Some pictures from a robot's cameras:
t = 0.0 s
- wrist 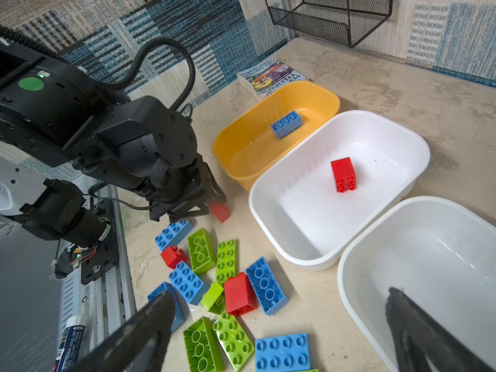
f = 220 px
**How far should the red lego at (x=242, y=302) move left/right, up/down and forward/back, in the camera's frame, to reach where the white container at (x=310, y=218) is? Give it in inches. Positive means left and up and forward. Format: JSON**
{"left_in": -3.9, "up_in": 3.5, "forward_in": 2.8}

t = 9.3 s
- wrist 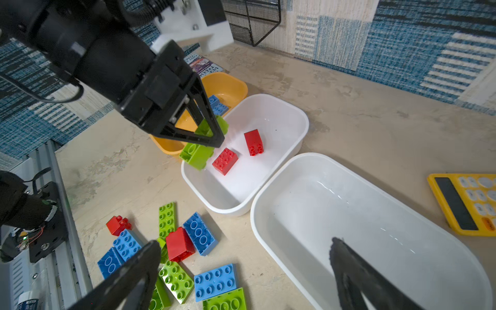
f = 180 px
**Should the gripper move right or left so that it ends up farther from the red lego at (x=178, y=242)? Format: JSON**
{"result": "right"}

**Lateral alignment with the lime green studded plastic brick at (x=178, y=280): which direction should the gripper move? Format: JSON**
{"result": "left"}

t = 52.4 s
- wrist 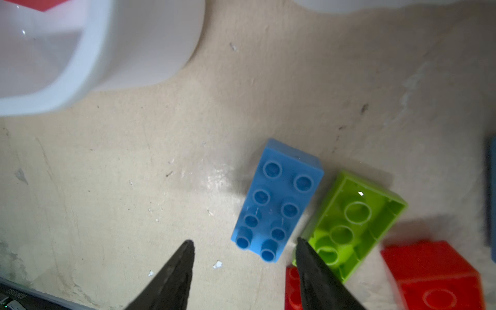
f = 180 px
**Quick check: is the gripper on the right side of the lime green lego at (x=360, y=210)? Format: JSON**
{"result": false}

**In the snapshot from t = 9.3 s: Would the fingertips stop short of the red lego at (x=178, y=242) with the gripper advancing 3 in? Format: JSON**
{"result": true}

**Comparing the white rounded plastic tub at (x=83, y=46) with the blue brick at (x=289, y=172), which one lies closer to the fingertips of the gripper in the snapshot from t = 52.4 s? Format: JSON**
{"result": "blue brick"}

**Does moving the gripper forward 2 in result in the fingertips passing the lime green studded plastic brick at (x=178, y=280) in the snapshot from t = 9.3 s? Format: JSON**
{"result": false}

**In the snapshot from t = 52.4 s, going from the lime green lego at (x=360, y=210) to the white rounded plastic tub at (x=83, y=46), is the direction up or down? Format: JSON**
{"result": "up"}

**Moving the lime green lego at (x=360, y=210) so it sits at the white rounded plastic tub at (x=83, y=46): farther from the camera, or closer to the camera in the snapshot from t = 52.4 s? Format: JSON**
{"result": "closer"}

